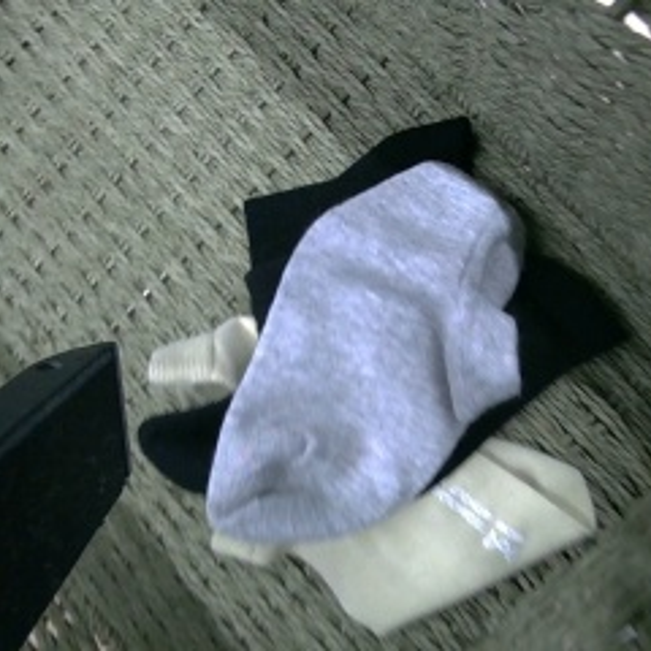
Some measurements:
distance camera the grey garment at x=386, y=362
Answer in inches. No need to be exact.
7 inches
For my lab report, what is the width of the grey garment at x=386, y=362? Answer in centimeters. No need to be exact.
6 centimeters
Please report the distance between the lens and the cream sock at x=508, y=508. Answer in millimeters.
195 millimeters
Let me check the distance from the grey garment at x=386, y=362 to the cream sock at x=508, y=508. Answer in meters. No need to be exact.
0.07 meters
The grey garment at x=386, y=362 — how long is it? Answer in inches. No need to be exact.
5 inches
